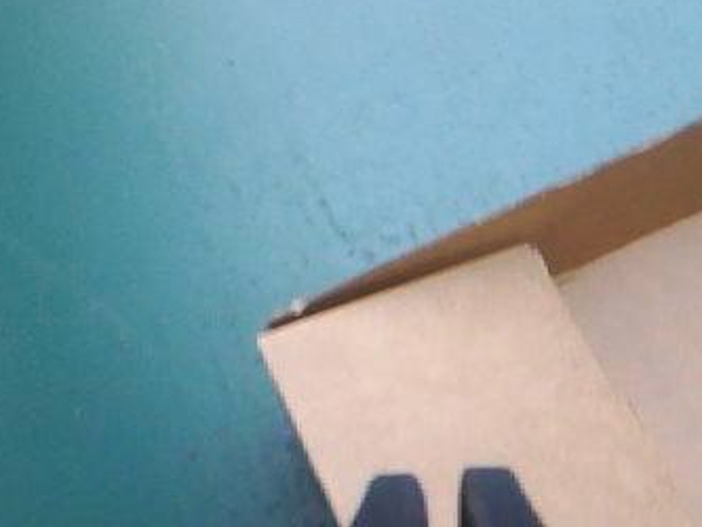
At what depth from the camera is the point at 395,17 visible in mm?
431

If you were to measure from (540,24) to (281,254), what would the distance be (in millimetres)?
143

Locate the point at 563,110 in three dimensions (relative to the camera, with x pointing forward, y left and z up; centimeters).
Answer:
(41.5, -8.6, 6.2)

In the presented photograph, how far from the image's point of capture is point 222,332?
0.399 m

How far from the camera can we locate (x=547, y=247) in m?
0.329

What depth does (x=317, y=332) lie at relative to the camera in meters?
0.268

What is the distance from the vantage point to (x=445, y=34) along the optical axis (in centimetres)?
42.7

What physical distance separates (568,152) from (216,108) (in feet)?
0.466

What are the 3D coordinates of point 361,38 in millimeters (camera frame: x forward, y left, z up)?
(429, -5, 92)

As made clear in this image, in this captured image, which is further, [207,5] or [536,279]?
[207,5]

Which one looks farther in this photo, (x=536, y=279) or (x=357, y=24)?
(x=357, y=24)

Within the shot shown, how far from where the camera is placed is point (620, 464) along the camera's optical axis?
266mm

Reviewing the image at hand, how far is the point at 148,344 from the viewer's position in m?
0.400

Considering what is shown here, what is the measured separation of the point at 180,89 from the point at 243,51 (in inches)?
1.18

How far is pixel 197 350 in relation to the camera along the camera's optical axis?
1.306ft

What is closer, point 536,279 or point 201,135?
point 536,279

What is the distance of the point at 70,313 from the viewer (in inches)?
15.96

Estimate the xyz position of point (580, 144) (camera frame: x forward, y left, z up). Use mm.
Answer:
(411, -92, 48)

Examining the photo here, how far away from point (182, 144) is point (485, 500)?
0.335 m

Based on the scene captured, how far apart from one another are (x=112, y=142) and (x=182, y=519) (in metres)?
0.150

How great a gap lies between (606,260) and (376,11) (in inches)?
5.52
